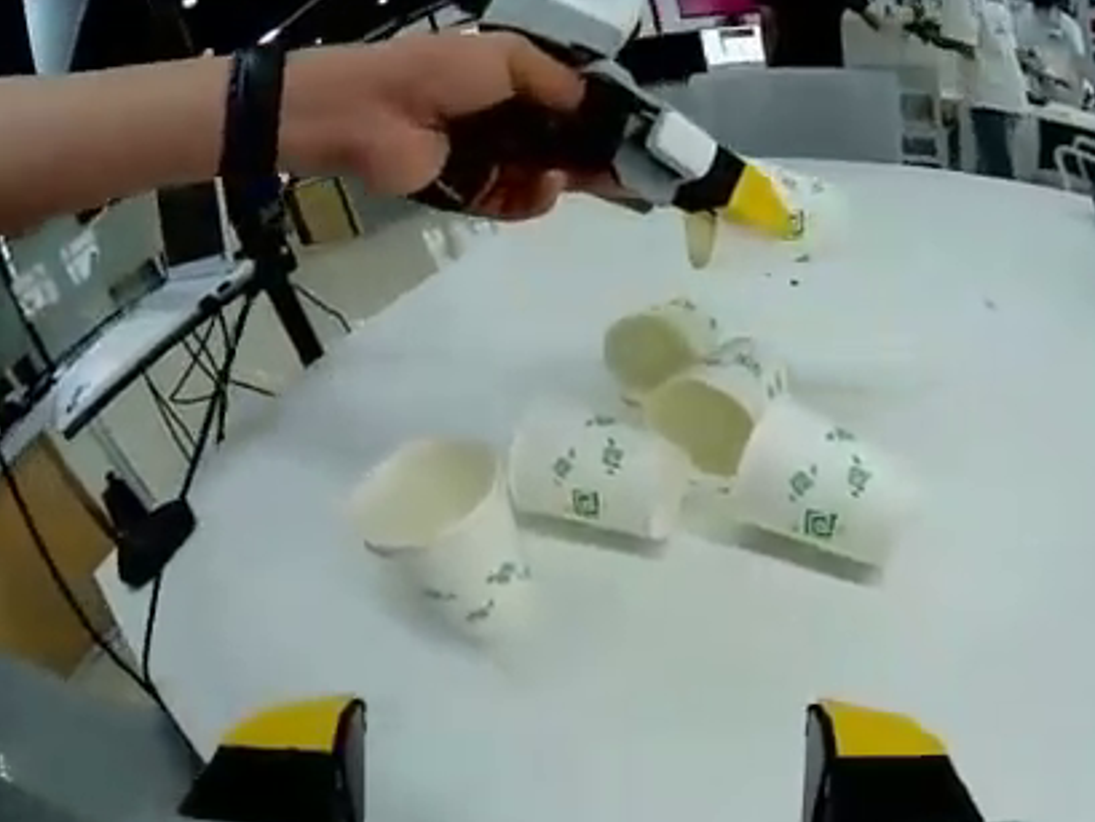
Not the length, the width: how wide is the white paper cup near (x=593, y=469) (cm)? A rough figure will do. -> 6 cm
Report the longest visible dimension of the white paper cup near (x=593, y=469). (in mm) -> 94 mm
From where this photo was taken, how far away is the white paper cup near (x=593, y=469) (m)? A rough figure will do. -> 0.29 m
